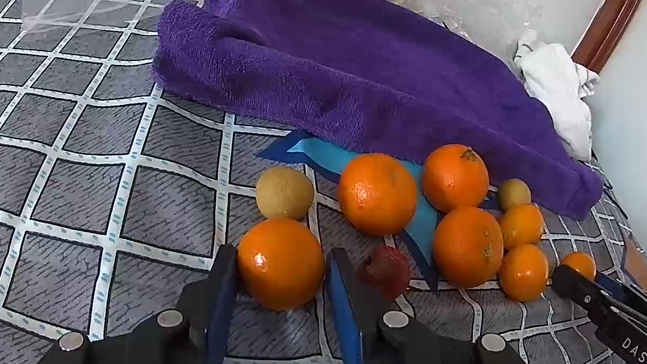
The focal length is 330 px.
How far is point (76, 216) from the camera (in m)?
0.11
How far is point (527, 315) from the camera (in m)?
0.14
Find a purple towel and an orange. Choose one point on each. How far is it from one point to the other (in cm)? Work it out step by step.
Purple towel: at (231, 60), depth ~ 15.4 cm
Orange: at (378, 191), depth ~ 14.1 cm
Difference across the image ~ 9.2 cm
Depth difference = 15.4 - 14.1 = 1.3 cm
Straight-line distance = sqrt(difference across the image**2 + depth difference**2) = sqrt(9.2**2 + 1.3**2) = 9.3 cm
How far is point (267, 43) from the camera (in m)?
0.19
